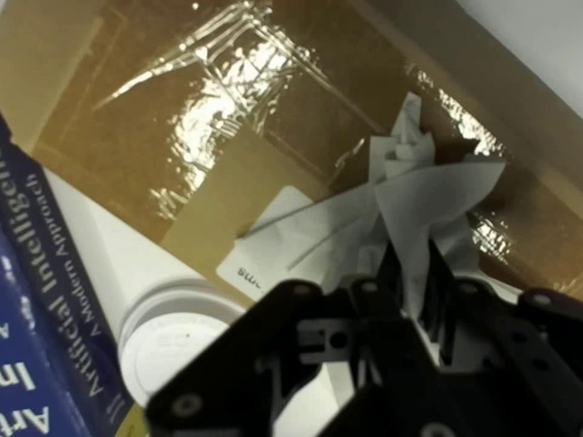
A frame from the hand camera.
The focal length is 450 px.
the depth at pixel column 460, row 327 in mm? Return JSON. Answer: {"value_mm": 114}
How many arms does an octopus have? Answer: Eight arms
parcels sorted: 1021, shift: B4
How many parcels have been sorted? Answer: 1021 parcels have been sorted.
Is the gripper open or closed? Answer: It looks closed.
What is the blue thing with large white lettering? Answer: It's a book about artificial intelligence.
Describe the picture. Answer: A black gripper is over crumpled white paper in a taped cardboard box, with a white round-lidded container and a blue book beside it.
